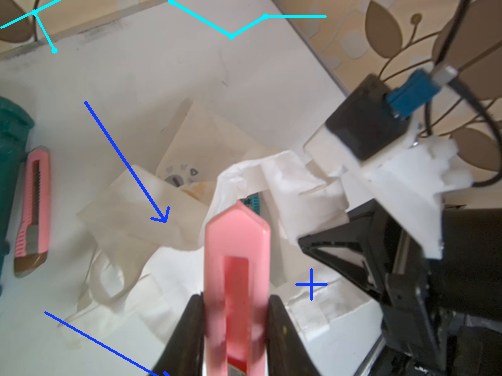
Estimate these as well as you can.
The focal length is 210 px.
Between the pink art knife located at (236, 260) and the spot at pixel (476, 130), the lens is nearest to the pink art knife located at (236, 260).
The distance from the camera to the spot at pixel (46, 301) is 10 inches.
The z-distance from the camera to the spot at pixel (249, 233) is 3 inches.
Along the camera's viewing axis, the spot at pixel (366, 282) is 6 inches out.
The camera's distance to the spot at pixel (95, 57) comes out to 13 inches.
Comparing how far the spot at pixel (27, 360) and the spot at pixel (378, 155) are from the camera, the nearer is the spot at pixel (378, 155).
